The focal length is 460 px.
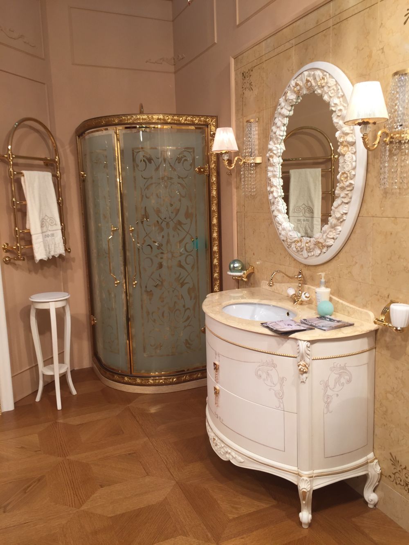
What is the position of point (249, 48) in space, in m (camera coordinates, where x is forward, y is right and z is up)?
(2.71, 0.26, 1.31)

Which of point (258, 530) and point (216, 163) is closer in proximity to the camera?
point (258, 530)

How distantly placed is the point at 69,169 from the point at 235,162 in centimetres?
151

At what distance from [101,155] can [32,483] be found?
6.97ft

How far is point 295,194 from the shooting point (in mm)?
2428

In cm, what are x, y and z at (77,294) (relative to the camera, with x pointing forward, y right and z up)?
(383, -104, -18)

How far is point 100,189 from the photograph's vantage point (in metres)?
3.36

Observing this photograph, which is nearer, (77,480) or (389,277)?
(389,277)

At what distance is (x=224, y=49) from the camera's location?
3.01m

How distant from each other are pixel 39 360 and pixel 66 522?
151cm

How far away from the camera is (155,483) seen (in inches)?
91.0

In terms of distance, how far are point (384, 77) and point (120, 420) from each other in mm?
2421

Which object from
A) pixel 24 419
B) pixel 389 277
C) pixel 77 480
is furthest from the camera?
pixel 24 419

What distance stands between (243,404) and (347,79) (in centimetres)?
150

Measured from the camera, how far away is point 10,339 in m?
3.32

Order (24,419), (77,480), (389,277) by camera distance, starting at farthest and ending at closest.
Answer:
(24,419) → (77,480) → (389,277)

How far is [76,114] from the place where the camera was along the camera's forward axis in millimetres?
3662

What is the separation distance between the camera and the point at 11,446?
271cm

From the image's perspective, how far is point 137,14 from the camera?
376 cm

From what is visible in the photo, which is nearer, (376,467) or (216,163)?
(376,467)

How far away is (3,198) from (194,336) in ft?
5.45

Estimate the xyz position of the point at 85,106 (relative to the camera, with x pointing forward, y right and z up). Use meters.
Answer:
(3.69, -0.94, 1.32)

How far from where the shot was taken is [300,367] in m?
1.86
